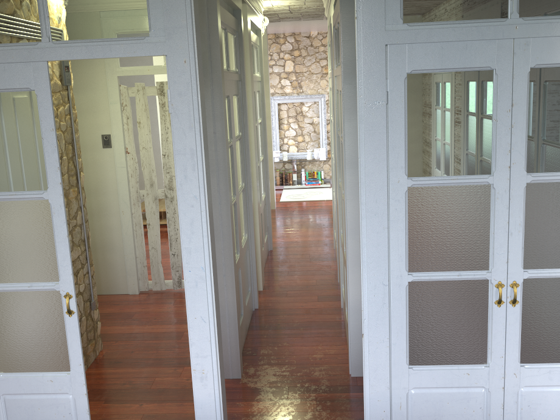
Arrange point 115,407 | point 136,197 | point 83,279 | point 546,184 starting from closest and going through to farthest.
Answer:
point 546,184 < point 115,407 < point 83,279 < point 136,197

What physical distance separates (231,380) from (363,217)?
80.3 inches

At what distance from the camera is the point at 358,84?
2230 mm

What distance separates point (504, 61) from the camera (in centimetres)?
217

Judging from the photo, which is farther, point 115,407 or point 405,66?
point 115,407

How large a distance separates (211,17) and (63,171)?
1.51 m

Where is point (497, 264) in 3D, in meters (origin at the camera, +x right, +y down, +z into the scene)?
(0.95, 0.24, 2.37)

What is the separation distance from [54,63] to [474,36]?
9.23 feet

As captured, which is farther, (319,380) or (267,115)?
(267,115)

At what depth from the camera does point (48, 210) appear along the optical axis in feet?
8.05

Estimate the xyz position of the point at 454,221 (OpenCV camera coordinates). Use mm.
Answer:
(763, 51, 2352)

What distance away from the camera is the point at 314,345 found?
4.32m

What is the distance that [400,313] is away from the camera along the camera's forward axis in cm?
245

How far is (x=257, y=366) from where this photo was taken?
4.04 m

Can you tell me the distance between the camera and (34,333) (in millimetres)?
2599

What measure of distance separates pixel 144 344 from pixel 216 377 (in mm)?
2084

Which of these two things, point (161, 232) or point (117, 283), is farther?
point (161, 232)

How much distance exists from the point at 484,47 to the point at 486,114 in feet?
0.90

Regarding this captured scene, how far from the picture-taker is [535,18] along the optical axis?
6.98 feet

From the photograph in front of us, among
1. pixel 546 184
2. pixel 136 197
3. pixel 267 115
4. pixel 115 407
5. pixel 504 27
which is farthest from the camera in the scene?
pixel 267 115

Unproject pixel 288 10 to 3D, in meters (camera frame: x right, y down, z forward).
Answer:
(0.12, -2.65, 7.01)

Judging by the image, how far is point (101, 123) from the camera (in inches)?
204

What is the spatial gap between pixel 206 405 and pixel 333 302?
8.67ft
